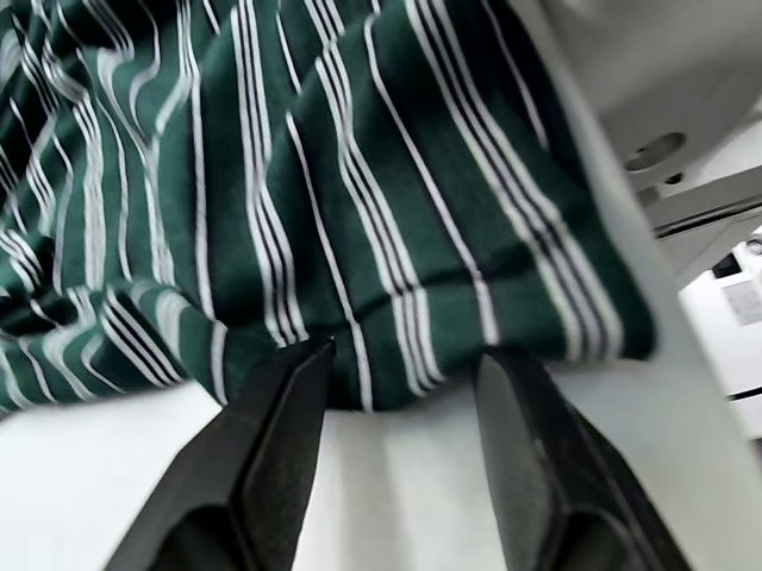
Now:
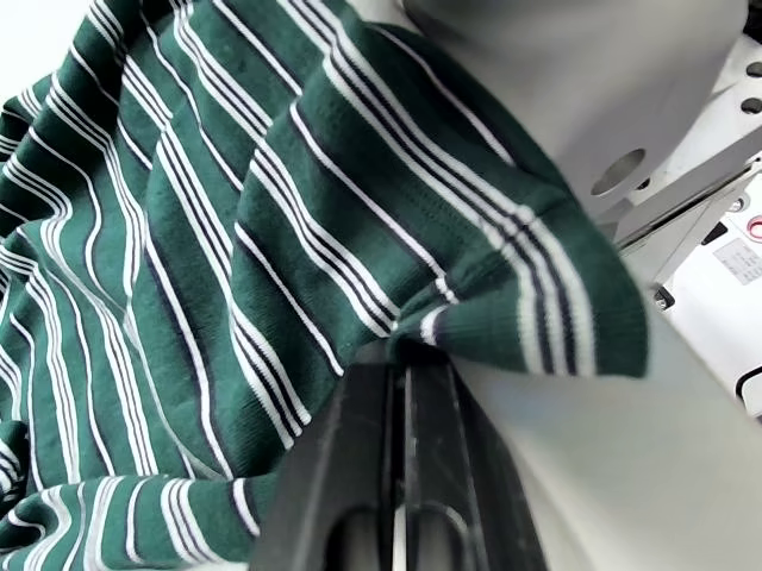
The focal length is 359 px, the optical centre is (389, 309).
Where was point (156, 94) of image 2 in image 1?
out of view
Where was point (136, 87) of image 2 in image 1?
out of view
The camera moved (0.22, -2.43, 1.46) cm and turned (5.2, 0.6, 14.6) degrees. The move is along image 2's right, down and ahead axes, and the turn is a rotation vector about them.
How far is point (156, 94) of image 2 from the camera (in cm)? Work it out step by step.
Same point in image 1: out of view, so can't triangulate
Depth ≈ 13.0 cm
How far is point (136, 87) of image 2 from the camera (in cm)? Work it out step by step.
Same point in image 1: out of view, so can't triangulate
Depth ≈ 13.9 cm
